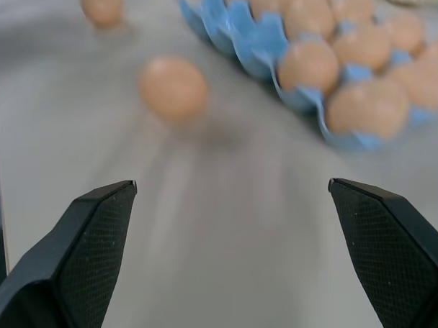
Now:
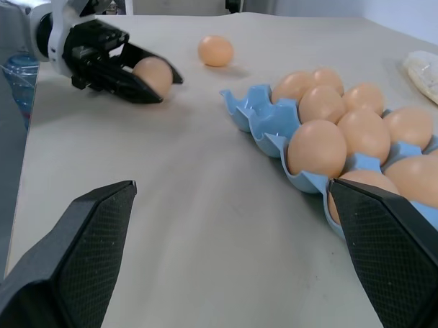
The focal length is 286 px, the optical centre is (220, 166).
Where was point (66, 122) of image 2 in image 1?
[31, 61]
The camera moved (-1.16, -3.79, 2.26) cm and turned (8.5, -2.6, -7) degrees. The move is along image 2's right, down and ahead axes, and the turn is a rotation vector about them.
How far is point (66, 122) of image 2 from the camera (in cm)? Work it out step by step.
Same point in image 1: (31, 61)
Lens distortion: small
With the camera's turn undone = (31, 61) rotated by (-8.5, 2.6, 7) degrees = (68, 89)
Parallax in y = 89 - 122 = -33 px
Pixels from centre = 89 - 166 = -77 px
Depth = (focal length * move down - pixels from centre * move ahead) / parallax = (286 * (-3.79) - (-77) * 2.26) / (-33) = (-1083.94 - (-174.02)) / (-33) = -909.92 / (-33) = 27.6 cm
